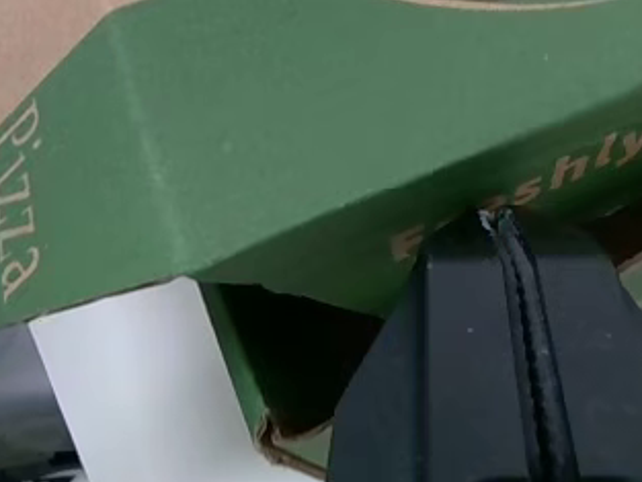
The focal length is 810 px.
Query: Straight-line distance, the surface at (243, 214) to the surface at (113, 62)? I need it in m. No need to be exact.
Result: 0.03
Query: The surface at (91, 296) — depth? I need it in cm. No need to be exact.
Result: 10
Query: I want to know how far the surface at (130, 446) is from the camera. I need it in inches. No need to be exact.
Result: 9
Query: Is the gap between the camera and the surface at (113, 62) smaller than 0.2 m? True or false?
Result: True
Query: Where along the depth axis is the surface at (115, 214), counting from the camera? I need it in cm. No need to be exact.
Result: 10
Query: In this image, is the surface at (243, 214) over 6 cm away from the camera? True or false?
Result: True
